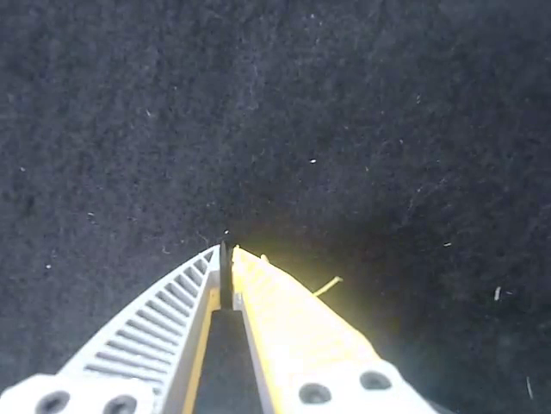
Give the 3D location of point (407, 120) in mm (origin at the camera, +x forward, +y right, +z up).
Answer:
(109, 39, 22)

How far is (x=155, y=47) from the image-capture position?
10.8 centimetres

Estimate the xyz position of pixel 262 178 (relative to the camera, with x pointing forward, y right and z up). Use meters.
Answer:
(0.112, -0.001, 0.007)

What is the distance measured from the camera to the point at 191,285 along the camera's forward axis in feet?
0.334

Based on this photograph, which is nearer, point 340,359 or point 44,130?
point 340,359

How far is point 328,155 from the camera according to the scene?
11.1cm

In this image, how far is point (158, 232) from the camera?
0.116 m

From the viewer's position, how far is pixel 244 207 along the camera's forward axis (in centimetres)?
11.4

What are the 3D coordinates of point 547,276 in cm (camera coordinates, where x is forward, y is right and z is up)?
(11.4, 8.2, -2.2)

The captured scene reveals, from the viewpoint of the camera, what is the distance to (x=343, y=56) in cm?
10.7

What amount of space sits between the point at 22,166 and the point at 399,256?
4.45 inches

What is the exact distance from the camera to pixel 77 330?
0.122m

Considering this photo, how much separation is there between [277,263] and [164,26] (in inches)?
2.90

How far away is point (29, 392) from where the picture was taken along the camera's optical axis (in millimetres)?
67

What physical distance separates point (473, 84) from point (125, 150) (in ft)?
0.323

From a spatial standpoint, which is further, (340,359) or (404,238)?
(404,238)

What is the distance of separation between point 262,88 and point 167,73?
0.027m

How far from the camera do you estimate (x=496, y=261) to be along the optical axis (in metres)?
0.113

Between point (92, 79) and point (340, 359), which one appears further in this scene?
point (92, 79)

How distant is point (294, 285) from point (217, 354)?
0.039 metres
